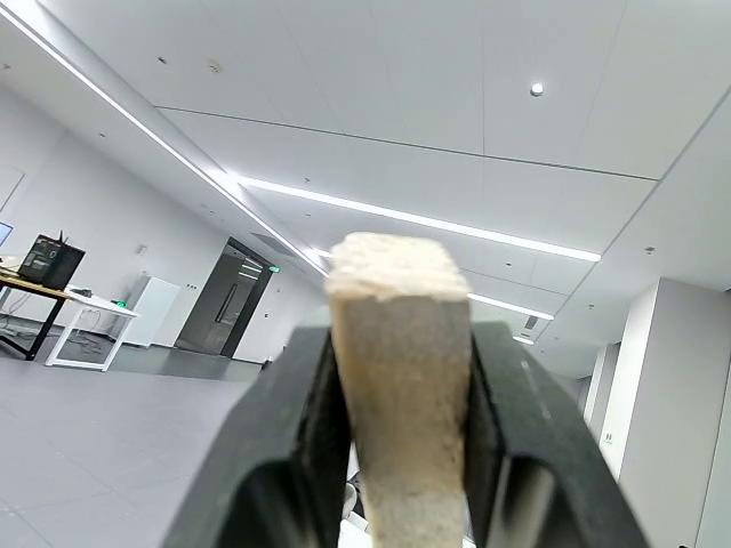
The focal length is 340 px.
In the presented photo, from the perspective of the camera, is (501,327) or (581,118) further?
(581,118)

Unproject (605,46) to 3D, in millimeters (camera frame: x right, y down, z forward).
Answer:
(1007, -1090, 1514)

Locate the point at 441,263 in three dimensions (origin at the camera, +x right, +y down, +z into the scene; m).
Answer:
(0.013, -0.006, 0.072)

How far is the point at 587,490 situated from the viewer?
0.149ft

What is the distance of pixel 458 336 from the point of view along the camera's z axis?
0.064 meters

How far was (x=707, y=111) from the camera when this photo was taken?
1.610 m

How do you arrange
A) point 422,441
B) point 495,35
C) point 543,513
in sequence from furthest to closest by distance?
point 495,35 → point 422,441 → point 543,513

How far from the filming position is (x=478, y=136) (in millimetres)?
2178

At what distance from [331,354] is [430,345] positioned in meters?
0.020

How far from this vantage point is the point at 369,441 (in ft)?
0.238

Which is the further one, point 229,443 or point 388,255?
point 388,255

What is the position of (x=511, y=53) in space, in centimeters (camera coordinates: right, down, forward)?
(64.4, -116.0, 167.3)

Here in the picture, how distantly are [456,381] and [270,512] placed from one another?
0.038m

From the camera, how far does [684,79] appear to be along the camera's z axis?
1.524 metres

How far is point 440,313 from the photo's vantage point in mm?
63

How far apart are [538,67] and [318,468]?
214.7cm

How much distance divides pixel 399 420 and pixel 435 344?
1.8cm

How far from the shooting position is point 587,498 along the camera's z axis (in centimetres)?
4.5

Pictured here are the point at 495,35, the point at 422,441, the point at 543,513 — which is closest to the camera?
the point at 543,513

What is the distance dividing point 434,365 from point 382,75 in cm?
231.0

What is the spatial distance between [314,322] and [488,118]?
2320mm

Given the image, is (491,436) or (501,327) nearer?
(491,436)

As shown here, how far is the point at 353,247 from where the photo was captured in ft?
0.253
